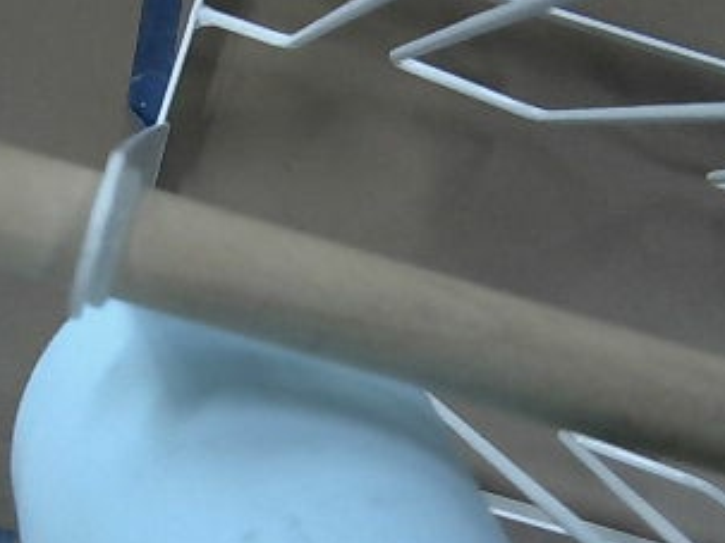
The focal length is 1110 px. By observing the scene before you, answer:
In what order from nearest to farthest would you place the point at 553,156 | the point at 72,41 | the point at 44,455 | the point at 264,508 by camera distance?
the point at 264,508 → the point at 44,455 → the point at 72,41 → the point at 553,156

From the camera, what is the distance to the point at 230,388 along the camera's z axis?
139 mm

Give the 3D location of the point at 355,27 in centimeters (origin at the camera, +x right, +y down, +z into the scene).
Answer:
(-0.2, -6.3, 29.0)

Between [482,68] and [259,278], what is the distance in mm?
188

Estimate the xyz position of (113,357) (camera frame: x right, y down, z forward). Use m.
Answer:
(-0.034, 0.012, 0.150)

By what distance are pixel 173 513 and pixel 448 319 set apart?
0.039 metres

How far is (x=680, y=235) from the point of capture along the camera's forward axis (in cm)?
31.0

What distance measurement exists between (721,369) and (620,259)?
17.7cm

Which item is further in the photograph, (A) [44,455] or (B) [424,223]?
(B) [424,223]

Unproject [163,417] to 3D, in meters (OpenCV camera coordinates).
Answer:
(-0.025, 0.018, 0.137)

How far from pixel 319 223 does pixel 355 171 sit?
17 mm

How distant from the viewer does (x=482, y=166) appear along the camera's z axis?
0.300 meters

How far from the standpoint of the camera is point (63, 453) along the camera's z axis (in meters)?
0.144

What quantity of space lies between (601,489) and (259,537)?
0.695 feet

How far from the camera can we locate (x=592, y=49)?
11.76 inches

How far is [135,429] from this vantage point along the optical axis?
5.41 inches

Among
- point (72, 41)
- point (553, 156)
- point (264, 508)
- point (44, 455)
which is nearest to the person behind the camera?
point (264, 508)

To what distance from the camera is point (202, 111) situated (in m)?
0.288

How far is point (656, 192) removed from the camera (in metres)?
0.307

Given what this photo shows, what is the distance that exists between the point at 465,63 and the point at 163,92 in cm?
7.9

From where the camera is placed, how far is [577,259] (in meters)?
0.307

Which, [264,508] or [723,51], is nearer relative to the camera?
[264,508]

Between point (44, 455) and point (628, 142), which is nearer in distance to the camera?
point (44, 455)
